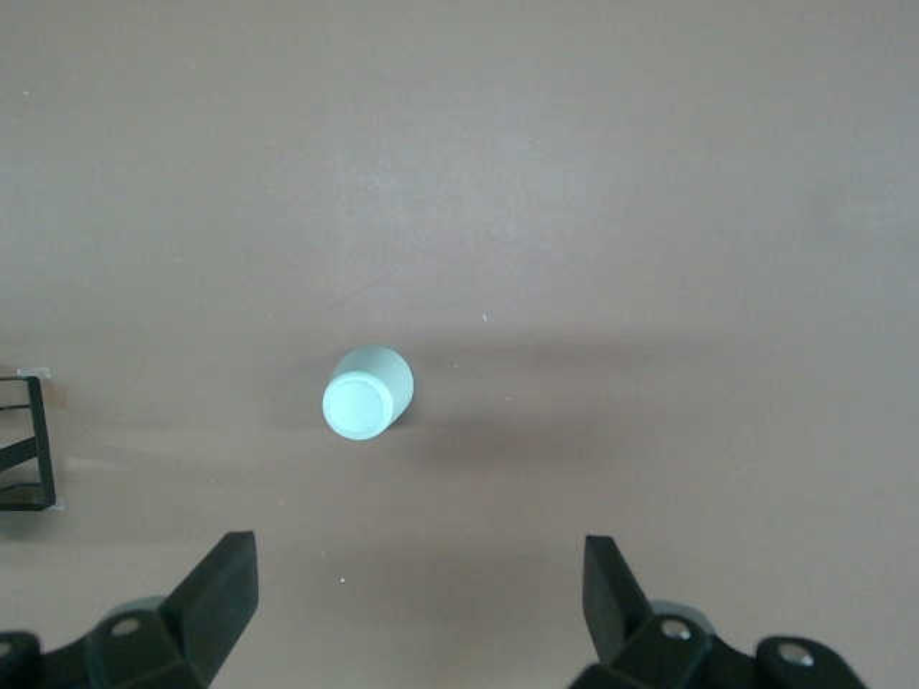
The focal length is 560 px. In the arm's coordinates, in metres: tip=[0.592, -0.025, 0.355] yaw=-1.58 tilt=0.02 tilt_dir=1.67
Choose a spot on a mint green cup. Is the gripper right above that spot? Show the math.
Mint green cup: at (366, 396)
Spot straight below the gripper: (457, 365)
Offset right in the picture: about -0.069 m
Offset up in the picture: about -0.011 m
Picture right, in the arm's axes = (cos(yaw), sin(yaw)) = (cos(-1.58), sin(-1.58)) = (-0.009, -1.000)
Picture up, in the arm's axes = (-sin(yaw), cos(yaw)) = (1.000, -0.009)
Move = offset right * picture right + offset up * picture up = -0.069 * (-0.009, -1.000) + (-0.011) * (1.000, -0.009) = (-0.010, 0.069) m
Target = tip + move = (0.592, -0.025) + (-0.010, 0.069) = (0.582, 0.044) m
Distance to move = sqrt((-0.010)^2 + 0.069^2) = 0.070 m
Lined up (within 0.02 m)? 0.070 >= 0.02, so no
